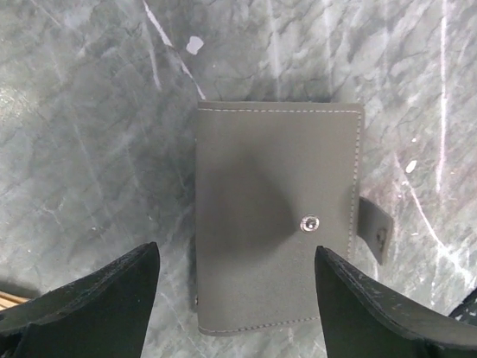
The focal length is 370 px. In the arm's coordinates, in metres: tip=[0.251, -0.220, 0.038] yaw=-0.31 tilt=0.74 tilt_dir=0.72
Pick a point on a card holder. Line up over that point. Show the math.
Card holder: pixel (276, 147)
Spot straight below the gripper: (222, 241)
Offset right in the image ~ 0.022 m
Offset up in the image ~ 0.041 m
Image right, in the arm's axes = (cos(yaw), sin(yaw)) = (cos(-0.31), sin(-0.31)) = (0.952, -0.305)
Image up, in the arm's axes = (-sin(yaw), cos(yaw)) = (0.305, 0.952)
Move = offset right * image right + offset up * image up = 0.022 * (0.952, -0.305) + 0.041 * (0.305, 0.952) = (0.033, 0.032) m
New position = tip + move = (0.251, -0.220) + (0.033, 0.032) = (0.284, -0.188) m
Distance to move = sqrt(0.033**2 + 0.032**2) = 0.046 m
Lined up before the move (within 0.02 m)? 0.046 >= 0.02, so no
